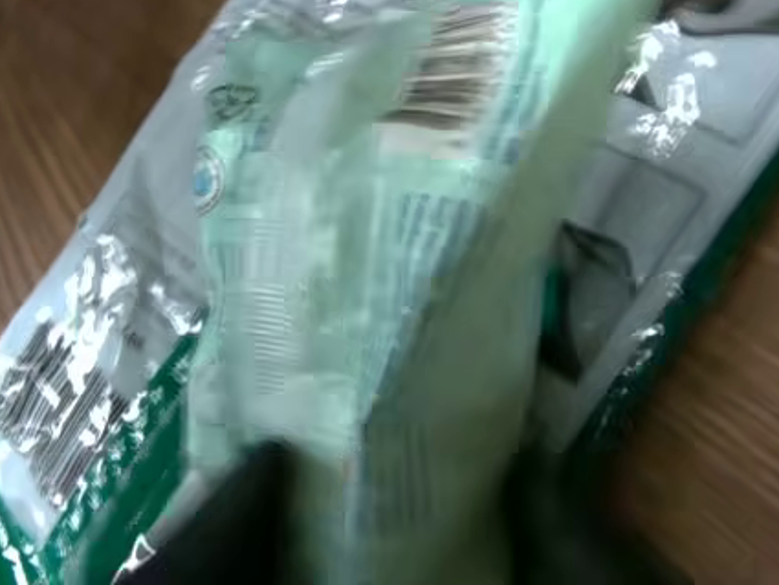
From the wrist cam's point of view, where is the barcode at (451,88) relative to the gripper's aim, horizontally and vertically?
1. 7 mm right and 58 mm down
2. 7 mm right and 58 mm up
2
how far ahead of the gripper tips is the barcode at (451,88) along its axis
(Unit: mm) Roughly is fine.
7 mm
